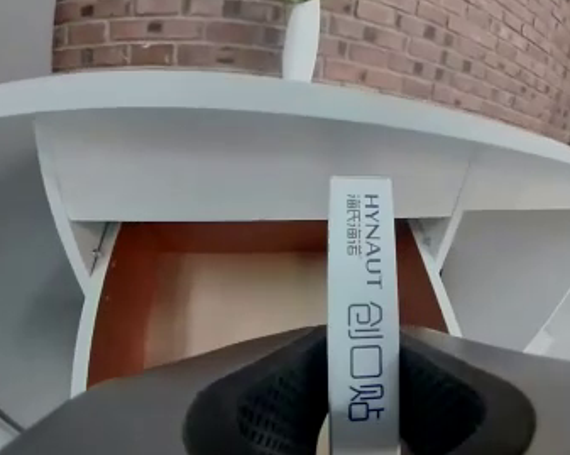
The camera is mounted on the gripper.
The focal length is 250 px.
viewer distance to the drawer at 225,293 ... 29.5 cm
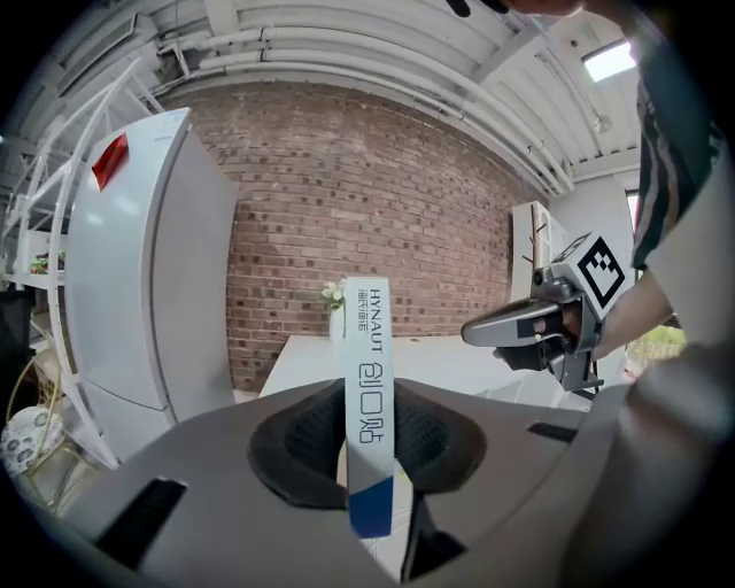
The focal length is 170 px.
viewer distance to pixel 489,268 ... 131.2 cm
